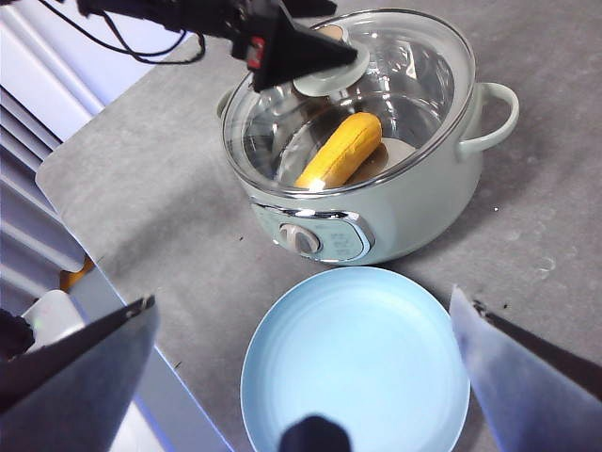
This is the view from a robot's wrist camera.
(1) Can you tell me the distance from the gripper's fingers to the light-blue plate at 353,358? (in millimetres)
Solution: Around 279 mm.
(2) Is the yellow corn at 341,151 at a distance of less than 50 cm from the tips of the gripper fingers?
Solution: Yes.
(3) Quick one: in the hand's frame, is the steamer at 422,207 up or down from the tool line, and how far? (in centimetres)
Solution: Down by 4.6 cm.
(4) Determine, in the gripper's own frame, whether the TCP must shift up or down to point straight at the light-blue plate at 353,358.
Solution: Down.
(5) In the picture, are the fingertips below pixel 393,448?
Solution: No.
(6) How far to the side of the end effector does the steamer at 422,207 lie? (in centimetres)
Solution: Right by 9.9 cm.
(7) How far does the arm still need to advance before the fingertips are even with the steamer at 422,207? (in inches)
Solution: Around 9.1 in.
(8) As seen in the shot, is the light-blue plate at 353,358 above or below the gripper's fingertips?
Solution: Below.
